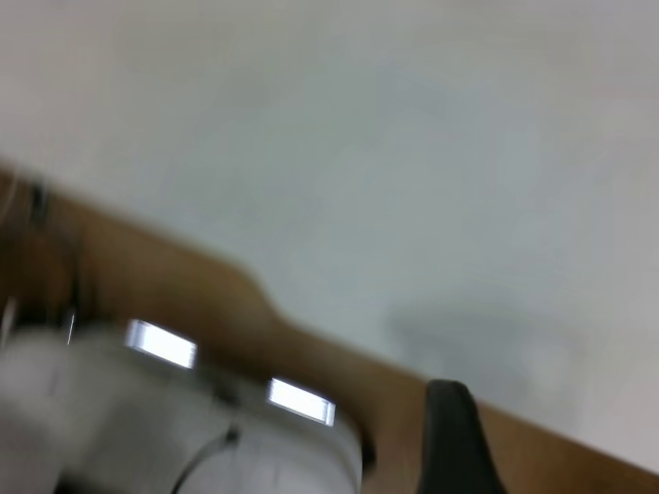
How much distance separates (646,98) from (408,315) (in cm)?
25.0

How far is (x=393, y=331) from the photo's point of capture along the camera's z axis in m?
0.495

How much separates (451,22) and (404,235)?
173 mm

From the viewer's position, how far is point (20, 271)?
51.6 centimetres

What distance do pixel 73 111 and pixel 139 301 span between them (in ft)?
0.541

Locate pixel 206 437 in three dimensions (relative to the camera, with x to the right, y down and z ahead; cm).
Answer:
(-8.6, 13.6, 45.9)

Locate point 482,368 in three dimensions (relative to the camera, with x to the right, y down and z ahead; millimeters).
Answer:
(123, 91, 489)

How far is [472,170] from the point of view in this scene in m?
0.498

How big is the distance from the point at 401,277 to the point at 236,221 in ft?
0.460

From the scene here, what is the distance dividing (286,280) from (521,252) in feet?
0.611

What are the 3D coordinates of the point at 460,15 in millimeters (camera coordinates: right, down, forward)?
(108, -188, 500)

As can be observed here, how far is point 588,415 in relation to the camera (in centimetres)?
48.2

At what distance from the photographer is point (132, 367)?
46.8cm

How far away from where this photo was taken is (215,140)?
0.512m

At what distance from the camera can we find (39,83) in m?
0.520

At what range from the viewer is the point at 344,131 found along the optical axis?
0.505m

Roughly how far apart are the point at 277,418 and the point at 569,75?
13.92 inches

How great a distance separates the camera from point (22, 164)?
519mm
